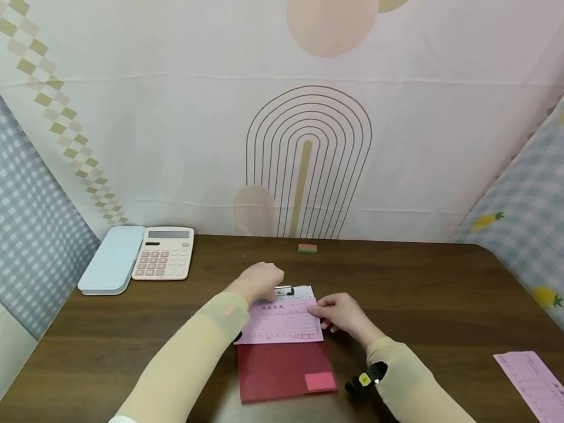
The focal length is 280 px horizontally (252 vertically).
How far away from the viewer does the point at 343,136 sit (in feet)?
1.782

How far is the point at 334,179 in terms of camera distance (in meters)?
0.613

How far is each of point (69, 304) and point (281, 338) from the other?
42.1 cm

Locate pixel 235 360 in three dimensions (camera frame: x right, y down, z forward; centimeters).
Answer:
(-7.9, 28.1, 47.4)

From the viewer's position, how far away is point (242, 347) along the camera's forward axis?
49.7 cm

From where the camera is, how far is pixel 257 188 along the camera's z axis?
2.049 feet

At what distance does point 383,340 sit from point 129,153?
0.582m

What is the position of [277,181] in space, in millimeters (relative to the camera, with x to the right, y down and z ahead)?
(-10, -73, 616)

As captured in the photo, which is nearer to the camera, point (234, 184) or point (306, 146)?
point (306, 146)

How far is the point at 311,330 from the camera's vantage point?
1.719ft

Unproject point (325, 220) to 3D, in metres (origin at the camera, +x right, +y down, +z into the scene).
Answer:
(0.106, 0.025, 0.705)

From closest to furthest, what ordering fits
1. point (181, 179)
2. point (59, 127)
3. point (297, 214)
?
point (59, 127)
point (181, 179)
point (297, 214)

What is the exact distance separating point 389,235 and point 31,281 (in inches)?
30.94

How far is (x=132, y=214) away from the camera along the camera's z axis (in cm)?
66.4

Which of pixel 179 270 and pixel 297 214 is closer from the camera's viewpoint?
pixel 179 270

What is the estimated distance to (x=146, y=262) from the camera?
610mm

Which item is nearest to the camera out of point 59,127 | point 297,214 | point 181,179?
point 59,127

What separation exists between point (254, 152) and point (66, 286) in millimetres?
526

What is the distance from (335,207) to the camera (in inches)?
26.40

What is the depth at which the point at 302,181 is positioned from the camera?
24.42 inches

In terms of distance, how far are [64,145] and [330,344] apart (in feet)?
2.049

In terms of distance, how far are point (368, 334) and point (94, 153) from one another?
594mm
